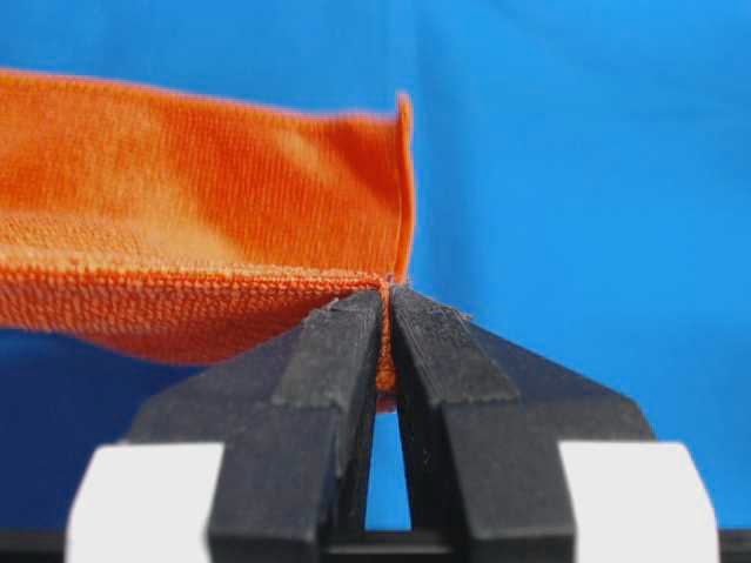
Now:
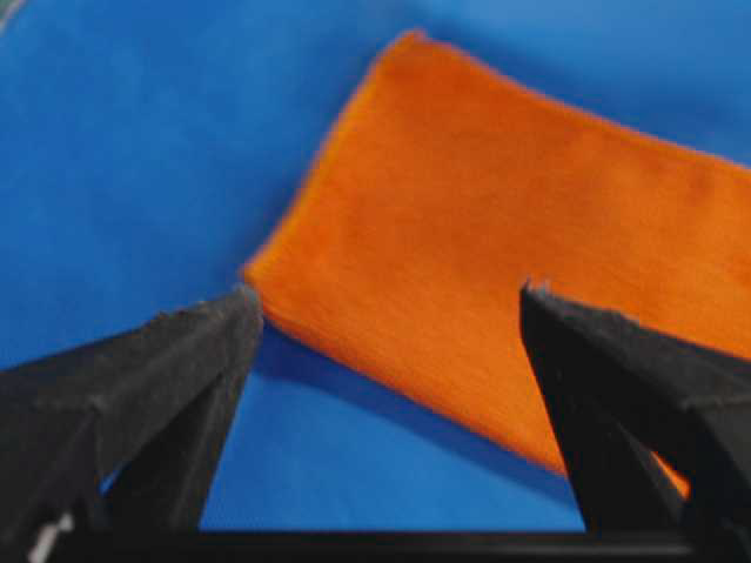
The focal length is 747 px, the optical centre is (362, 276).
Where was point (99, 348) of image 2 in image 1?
on the gripper
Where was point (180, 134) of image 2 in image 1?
out of view
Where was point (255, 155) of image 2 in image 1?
out of view
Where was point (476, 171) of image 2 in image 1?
out of view
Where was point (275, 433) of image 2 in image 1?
out of view
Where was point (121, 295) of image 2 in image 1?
out of view
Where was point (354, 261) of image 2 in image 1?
out of view
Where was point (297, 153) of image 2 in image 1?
out of view
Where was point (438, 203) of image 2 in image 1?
out of view
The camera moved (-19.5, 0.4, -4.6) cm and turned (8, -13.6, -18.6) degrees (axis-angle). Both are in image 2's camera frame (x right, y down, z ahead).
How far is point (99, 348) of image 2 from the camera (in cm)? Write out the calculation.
Same point in image 1: it moves with the camera, so can't triangulate
Depth ~ 10.2 cm
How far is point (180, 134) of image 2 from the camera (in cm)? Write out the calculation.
Same point in image 1: out of view, so can't triangulate
Depth ~ 30.0 cm
